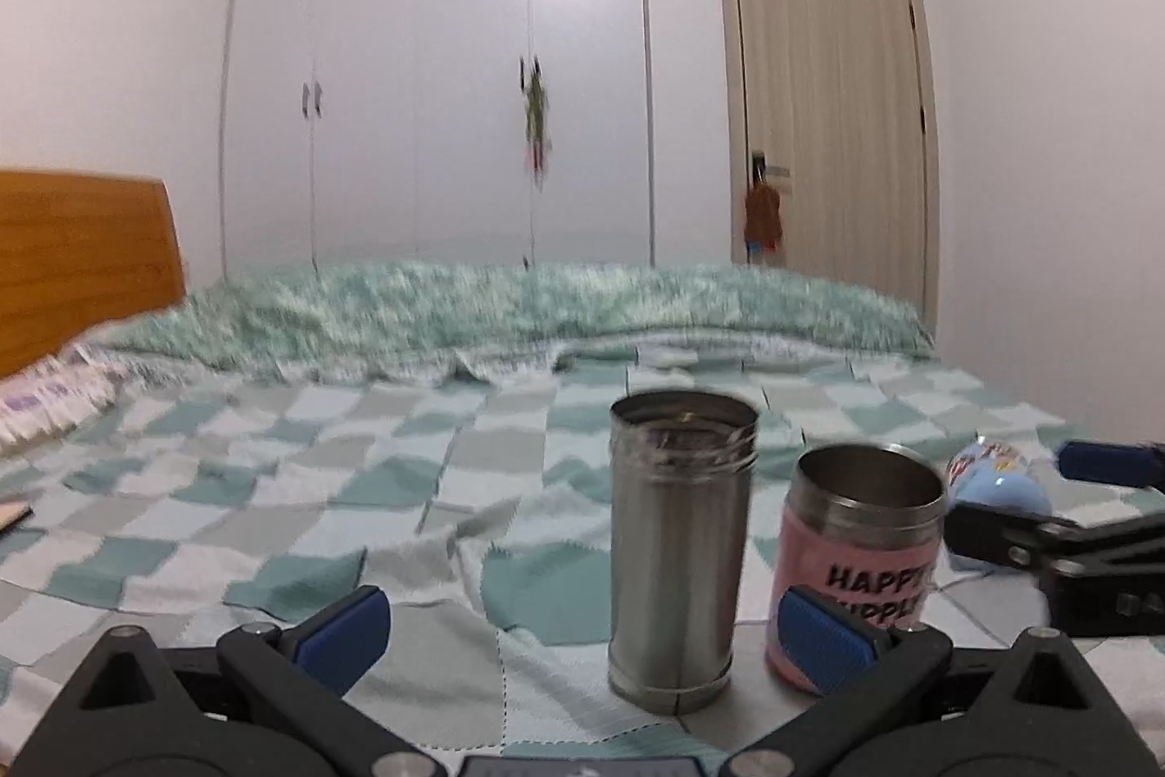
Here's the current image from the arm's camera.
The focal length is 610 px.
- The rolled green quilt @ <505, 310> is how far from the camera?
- 1116 mm
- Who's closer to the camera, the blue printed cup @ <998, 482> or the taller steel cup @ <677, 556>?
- The taller steel cup
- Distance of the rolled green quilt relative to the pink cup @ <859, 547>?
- 958 mm
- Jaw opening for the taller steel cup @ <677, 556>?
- 58 mm
